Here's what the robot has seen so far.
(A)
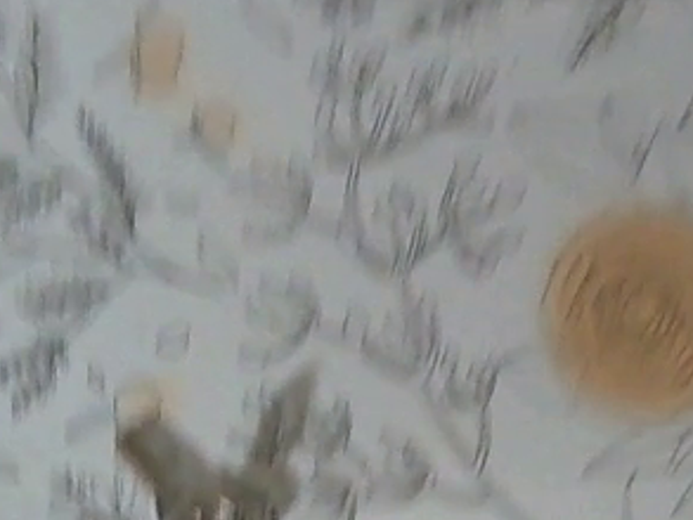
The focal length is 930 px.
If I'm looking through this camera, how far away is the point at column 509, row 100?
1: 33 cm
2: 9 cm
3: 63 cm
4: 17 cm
4
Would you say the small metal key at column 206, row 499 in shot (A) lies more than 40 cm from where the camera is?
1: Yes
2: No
2
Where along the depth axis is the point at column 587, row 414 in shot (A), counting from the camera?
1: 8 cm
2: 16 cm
2
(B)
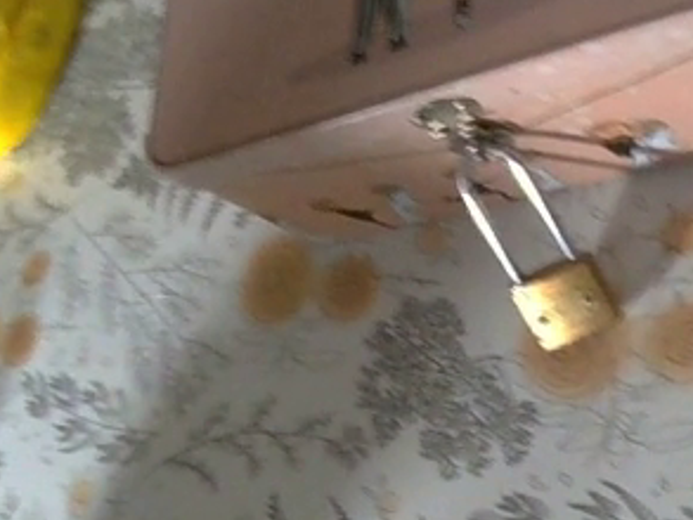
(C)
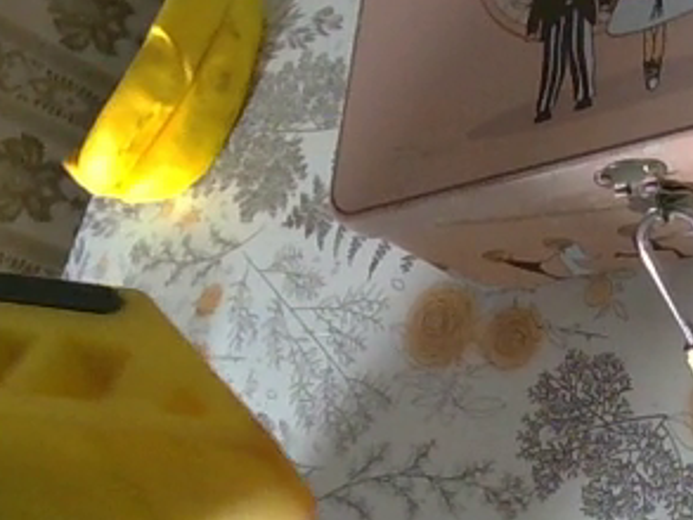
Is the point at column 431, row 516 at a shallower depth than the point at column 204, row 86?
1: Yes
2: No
1
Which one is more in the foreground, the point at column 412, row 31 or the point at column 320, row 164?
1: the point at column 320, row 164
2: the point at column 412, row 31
2
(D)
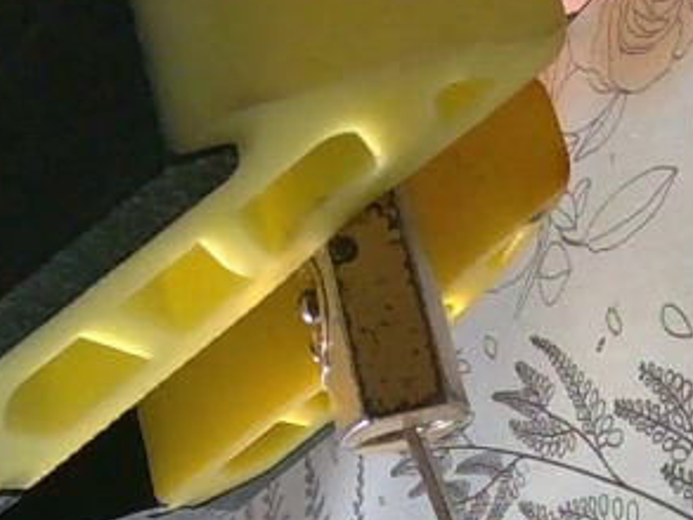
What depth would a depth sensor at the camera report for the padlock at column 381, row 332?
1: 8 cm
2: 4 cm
1
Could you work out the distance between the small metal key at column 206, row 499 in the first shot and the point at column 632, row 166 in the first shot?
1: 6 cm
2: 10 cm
2
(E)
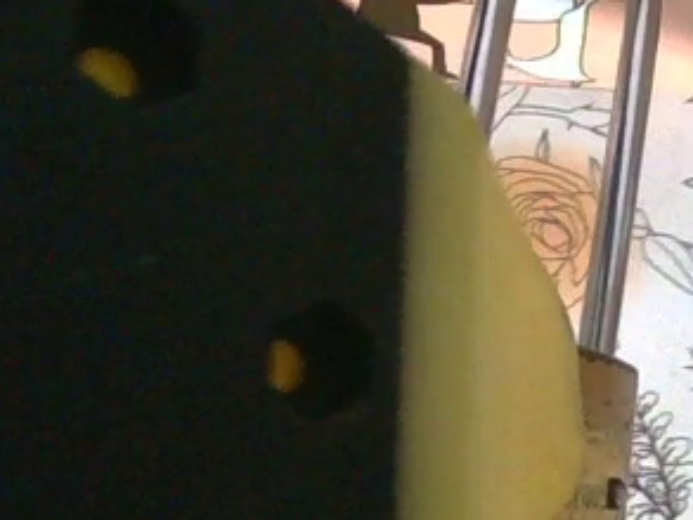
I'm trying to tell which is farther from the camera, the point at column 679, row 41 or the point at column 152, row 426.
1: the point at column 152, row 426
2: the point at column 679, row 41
2
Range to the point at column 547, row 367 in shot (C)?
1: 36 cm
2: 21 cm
1
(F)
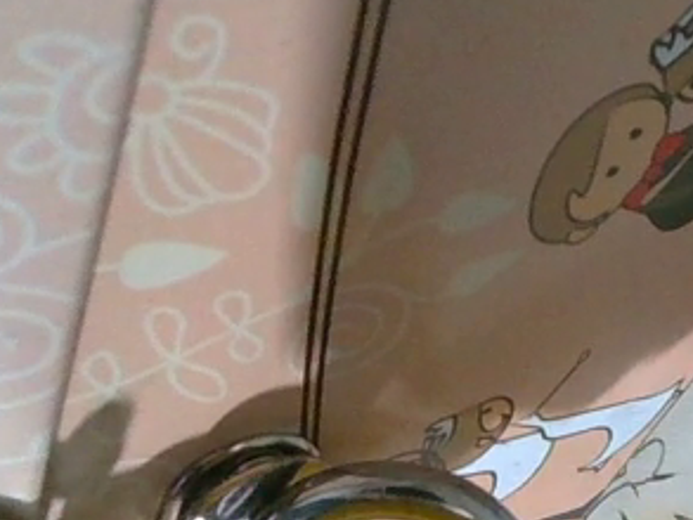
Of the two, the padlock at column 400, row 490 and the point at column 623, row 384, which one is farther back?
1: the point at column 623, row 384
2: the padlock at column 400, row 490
1
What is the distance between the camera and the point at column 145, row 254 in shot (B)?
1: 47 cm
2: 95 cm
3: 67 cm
1
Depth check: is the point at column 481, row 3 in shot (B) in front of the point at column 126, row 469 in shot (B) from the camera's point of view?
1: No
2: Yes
2
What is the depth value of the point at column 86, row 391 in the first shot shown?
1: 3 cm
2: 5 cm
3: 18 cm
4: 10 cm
3
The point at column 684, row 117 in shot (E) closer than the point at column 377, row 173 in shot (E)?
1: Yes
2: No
2
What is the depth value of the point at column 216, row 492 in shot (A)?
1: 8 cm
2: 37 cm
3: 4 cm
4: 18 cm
4
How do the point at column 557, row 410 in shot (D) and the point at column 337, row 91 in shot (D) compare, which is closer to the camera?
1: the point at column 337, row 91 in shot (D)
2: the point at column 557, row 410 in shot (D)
1
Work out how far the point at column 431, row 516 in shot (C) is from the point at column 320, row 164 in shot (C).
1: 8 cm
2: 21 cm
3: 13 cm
2
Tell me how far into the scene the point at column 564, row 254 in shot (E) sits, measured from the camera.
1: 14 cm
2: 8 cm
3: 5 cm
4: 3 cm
1
